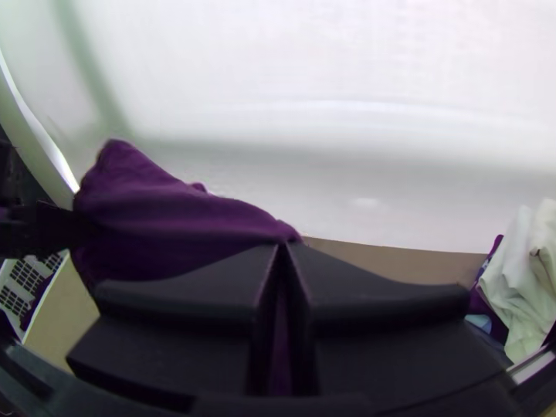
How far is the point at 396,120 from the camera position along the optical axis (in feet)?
1.159

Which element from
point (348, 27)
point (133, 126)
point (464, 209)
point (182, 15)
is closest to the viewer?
point (348, 27)

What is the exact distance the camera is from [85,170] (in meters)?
0.774

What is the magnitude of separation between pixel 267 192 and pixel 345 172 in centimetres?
18.3

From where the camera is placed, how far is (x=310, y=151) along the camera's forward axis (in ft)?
1.488

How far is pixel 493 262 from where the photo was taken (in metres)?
0.280

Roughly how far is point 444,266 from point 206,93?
0.513 metres

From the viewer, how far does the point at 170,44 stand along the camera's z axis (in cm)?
34.6

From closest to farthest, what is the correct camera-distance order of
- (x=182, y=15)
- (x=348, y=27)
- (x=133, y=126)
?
(x=348, y=27) < (x=182, y=15) < (x=133, y=126)

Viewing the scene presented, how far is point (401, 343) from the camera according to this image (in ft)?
0.122

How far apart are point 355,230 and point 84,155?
844 millimetres

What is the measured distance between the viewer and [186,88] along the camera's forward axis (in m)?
0.415

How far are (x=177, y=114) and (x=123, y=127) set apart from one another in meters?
0.196

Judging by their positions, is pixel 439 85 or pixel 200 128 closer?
pixel 439 85

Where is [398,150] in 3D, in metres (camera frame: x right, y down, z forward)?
(0.198, -0.090, 0.395)

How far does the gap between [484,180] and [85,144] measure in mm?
1024

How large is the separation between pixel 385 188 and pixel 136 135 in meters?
0.567

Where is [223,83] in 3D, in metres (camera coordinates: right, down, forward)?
(-0.090, -0.201, 0.388)

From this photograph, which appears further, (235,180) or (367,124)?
(235,180)

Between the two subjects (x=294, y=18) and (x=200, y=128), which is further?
(x=200, y=128)

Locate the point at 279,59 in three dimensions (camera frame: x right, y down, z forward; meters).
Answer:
(0.001, -0.208, 0.330)

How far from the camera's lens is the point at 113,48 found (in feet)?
1.207

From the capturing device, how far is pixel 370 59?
293mm
